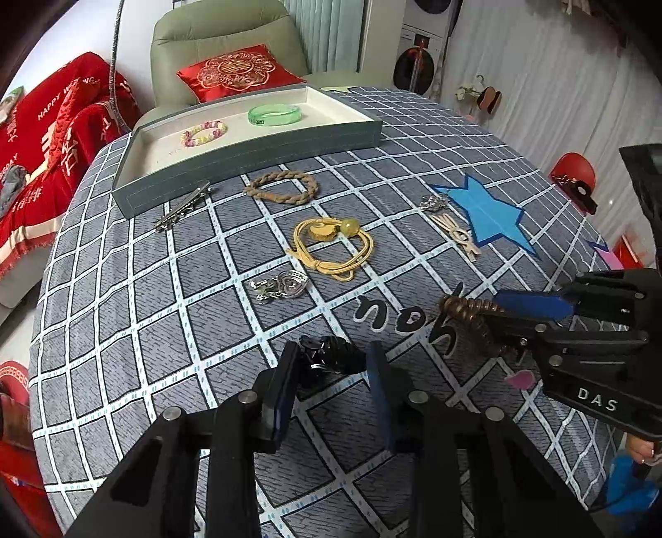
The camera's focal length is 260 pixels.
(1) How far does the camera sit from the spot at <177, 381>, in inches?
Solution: The range from the camera to the spot at <177, 381> is 4.4in.
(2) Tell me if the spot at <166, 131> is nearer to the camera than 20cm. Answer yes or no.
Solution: No
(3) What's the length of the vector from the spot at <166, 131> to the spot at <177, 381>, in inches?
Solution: The Euclidean distance from the spot at <166, 131> to the spot at <177, 381> measures 14.7in.
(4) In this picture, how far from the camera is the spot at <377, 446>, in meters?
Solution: The camera sees the spot at <377, 446> at a depth of 0.105m.
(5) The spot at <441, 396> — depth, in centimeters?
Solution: The spot at <441, 396> is at a depth of 12.1cm.
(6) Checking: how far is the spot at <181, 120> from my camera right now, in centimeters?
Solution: The camera is separated from the spot at <181, 120> by 28.0cm.
